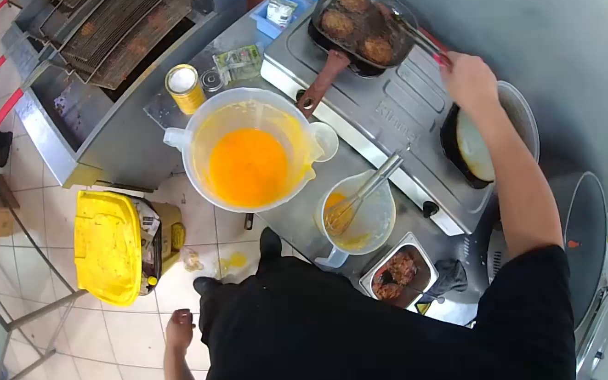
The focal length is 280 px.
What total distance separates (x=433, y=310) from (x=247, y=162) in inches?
27.58

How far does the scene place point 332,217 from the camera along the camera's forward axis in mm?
681

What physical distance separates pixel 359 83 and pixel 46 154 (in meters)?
0.87

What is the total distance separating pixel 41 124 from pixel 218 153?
0.59 metres

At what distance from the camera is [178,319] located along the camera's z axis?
61.0 centimetres

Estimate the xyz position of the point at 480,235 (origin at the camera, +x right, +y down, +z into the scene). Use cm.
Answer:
(58.1, 14.7, 78.2)

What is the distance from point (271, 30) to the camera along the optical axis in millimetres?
663

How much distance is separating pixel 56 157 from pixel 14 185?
160.8 cm

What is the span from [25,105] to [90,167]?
36.1cm

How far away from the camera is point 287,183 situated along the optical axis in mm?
613

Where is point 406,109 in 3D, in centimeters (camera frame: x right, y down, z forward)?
(25.3, -19.4, 64.0)

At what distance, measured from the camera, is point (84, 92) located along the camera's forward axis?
0.64m

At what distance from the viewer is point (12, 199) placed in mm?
1246

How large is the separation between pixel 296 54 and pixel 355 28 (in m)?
0.16

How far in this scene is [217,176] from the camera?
0.60 m

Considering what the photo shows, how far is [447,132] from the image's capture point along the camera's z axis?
2.159 feet

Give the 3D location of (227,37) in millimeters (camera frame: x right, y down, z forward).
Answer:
(-204, -426, 685)

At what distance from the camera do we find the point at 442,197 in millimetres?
655
